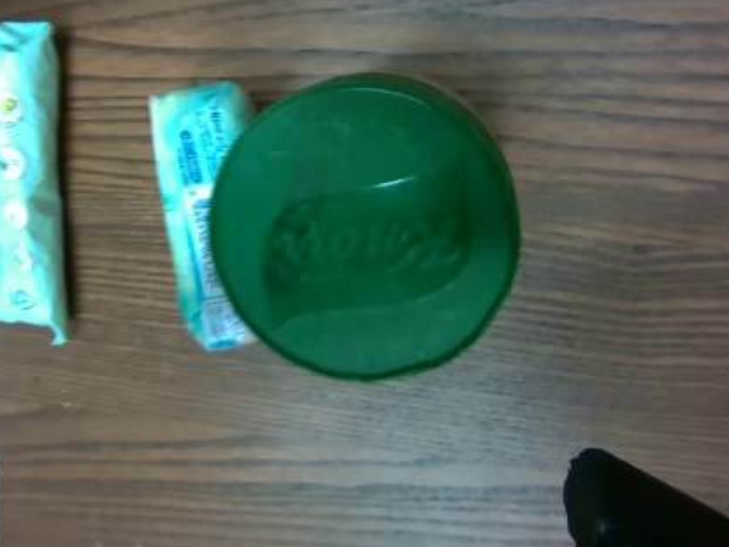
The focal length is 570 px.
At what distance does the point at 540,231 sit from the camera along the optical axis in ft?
0.643

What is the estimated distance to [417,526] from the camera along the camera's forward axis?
0.242m

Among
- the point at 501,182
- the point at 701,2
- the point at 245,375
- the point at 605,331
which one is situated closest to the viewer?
the point at 501,182

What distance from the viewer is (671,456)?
0.707 ft

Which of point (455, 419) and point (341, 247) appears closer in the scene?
point (341, 247)

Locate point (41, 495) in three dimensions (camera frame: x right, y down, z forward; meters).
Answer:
(-0.166, 0.114, 0.274)

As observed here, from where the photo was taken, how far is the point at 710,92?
17.6 cm

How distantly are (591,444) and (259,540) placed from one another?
0.492 ft

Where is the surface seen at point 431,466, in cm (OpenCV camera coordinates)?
(2.6, 7.7, 23.2)

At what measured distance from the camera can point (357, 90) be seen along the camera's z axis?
0.357ft

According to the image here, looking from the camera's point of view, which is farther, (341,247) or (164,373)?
(164,373)

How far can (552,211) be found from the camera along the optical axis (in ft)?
0.635

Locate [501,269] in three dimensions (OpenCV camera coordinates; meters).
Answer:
(0.026, -0.001, 0.115)

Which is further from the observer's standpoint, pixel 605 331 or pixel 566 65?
pixel 605 331

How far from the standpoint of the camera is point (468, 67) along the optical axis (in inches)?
7.18

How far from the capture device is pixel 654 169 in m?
0.185

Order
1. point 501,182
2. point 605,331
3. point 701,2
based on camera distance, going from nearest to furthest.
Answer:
point 501,182, point 701,2, point 605,331

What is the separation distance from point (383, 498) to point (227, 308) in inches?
4.90

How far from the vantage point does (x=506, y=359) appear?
21.3cm

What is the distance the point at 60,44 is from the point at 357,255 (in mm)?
158

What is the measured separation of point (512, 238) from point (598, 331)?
0.108 metres

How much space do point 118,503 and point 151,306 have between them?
0.366 ft

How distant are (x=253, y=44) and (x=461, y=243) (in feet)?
0.384
